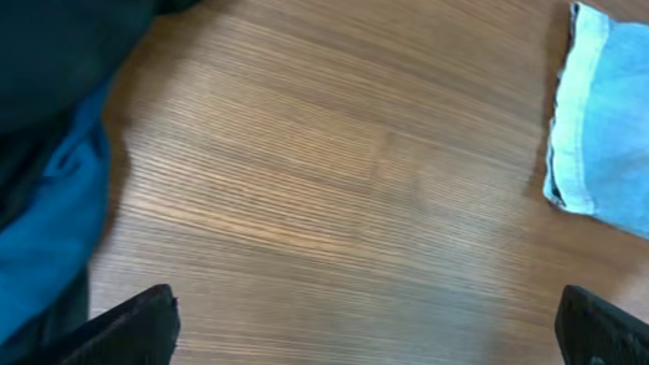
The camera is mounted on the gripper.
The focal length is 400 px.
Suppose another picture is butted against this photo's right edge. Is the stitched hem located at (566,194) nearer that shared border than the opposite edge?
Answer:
yes
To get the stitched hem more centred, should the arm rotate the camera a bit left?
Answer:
no
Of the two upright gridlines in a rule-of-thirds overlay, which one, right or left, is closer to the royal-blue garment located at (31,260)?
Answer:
left
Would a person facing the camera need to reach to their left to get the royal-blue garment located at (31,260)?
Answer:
no
